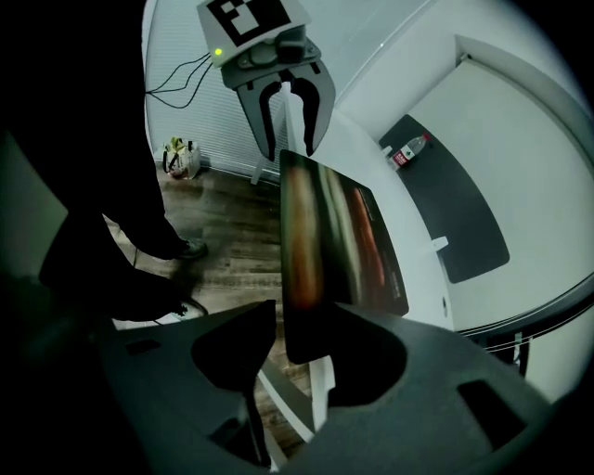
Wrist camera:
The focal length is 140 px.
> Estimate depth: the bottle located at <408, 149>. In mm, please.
456
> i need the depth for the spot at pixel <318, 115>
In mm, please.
133
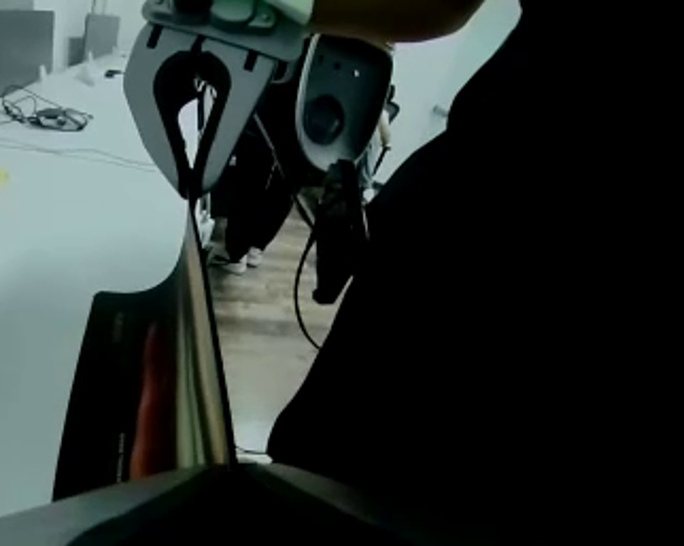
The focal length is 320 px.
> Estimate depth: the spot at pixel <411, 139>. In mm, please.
3396
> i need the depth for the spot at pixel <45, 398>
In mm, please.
159
